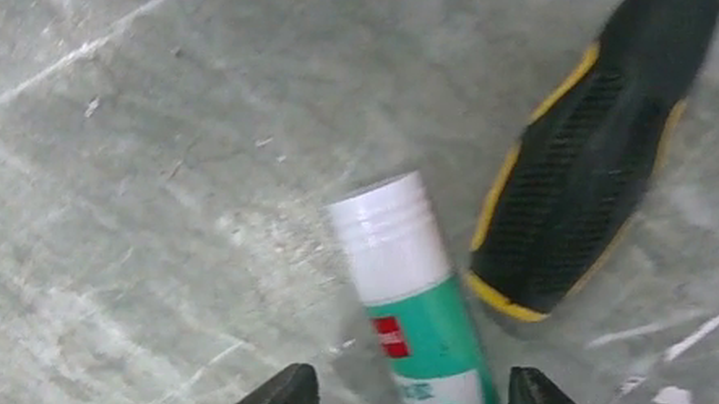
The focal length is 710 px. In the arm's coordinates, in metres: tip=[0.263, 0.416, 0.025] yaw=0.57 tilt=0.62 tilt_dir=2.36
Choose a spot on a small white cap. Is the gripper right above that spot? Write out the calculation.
Small white cap: pixel (382, 219)
Where the gripper would land: (412, 381)
Error right in the image ≈ -0.004 m
Error up in the image ≈ 0.036 m
Image right, in the arm's axes = (cos(yaw), sin(yaw)) = (cos(0.57), sin(0.57)) = (0.842, 0.540)
Image up, in the arm's axes = (-sin(yaw), cos(yaw)) = (-0.540, 0.842)
Move = error right × image right + error up × image up = -0.004 × (0.842, 0.540) + 0.036 × (-0.540, 0.842) = (-0.023, 0.028) m
New position = tip + move = (0.263, 0.416) + (-0.023, 0.028) = (0.240, 0.444) m
Length of the move = √((-0.023)² + 0.028²) = 0.036 m
Lined up (within 0.02 m)? 0.036 ≥ 0.02, so no
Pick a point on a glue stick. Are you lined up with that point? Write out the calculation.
Glue stick: pixel (404, 281)
Where the gripper would land: (412, 381)
Error right in the image ≈ 0.000 m
Error up in the image ≈ 0.024 m
Image right, in the arm's axes = (cos(yaw), sin(yaw)) = (cos(0.57), sin(0.57)) = (0.842, 0.540)
Image up, in the arm's axes = (-sin(yaw), cos(yaw)) = (-0.540, 0.842)
Move = error right × image right + error up × image up = 0.000 × (0.842, 0.540) + 0.024 × (-0.540, 0.842) = (-0.013, 0.020) m
New position = tip + move = (0.263, 0.416) + (-0.013, 0.020) = (0.250, 0.436) m
Length of the move = √((-0.013)² + 0.020²) = 0.024 m
Lined up (within 0.02 m)? 0.024 ≥ 0.02, so no
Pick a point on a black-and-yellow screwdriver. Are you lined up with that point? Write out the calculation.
Black-and-yellow screwdriver: pixel (581, 163)
Where the gripper would land: (412, 381)
Error right in the image ≈ 0.032 m
Error up in the image ≈ 0.047 m
Image right, in the arm's axes = (cos(yaw), sin(yaw)) = (cos(0.57), sin(0.57)) = (0.842, 0.540)
Image up, in the arm's axes = (-sin(yaw), cos(yaw)) = (-0.540, 0.842)
Move = error right × image right + error up × image up = 0.032 × (0.842, 0.540) + 0.047 × (-0.540, 0.842) = (0.002, 0.057) m
New position = tip + move = (0.263, 0.416) + (0.002, 0.057) = (0.265, 0.473) m
Length of the move = √(0.002² + 0.057²) = 0.057 m
Lined up (within 0.02 m)? 0.057 ≥ 0.02, so no
